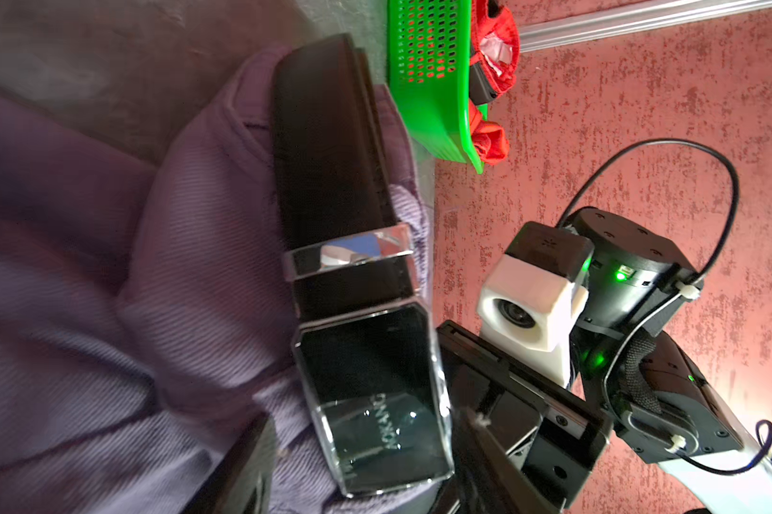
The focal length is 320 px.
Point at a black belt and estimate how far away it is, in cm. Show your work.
Pixel: (366, 343)
Edge pixels: (290, 281), (412, 251)
Size in pixels = √((412 - 290)² + (281 - 251)²) = 126 px
Physical size ≈ 3.7 cm
Depth = focal length · physical size / size in pixels = 320 · 3.7 / 126 = 9.4 cm
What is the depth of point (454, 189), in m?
0.73
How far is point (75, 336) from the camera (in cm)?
10.0
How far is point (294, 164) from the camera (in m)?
0.11
